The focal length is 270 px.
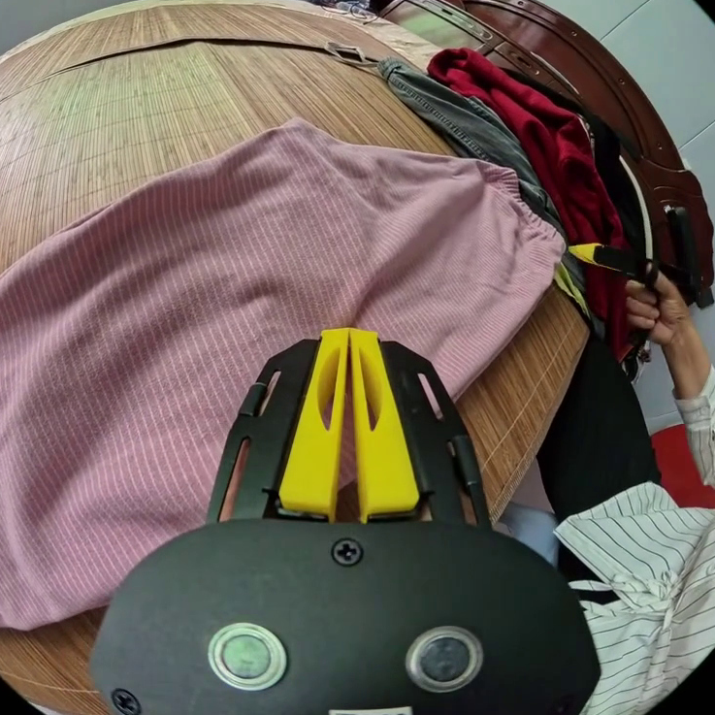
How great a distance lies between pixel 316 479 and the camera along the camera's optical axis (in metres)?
0.07

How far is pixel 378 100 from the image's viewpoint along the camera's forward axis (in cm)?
36.1

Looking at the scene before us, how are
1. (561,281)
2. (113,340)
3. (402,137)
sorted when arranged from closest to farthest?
(113,340), (402,137), (561,281)

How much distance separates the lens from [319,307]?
0.19 metres

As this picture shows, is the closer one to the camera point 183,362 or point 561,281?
point 183,362

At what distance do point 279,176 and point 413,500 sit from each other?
0.796 feet

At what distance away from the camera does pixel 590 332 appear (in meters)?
0.43

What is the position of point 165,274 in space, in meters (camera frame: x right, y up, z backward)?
(-0.128, 0.054, -0.150)

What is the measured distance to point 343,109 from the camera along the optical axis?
11.95 inches

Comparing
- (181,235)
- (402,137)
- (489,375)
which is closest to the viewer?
(181,235)

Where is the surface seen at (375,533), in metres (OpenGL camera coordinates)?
(0.004, -0.037, -0.052)

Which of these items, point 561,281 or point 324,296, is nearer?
point 324,296

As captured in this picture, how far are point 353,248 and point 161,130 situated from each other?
0.24 m

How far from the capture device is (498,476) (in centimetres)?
22.0

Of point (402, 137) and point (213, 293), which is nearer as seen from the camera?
point (213, 293)

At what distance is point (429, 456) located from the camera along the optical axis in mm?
74

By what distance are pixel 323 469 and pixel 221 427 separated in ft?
0.34

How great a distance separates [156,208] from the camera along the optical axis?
144 mm

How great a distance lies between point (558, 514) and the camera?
384 mm

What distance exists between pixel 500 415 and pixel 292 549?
0.801 ft

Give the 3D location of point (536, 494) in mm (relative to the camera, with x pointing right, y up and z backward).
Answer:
(372, -288, -464)

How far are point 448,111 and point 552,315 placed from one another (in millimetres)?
409

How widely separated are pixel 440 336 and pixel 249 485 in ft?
0.65
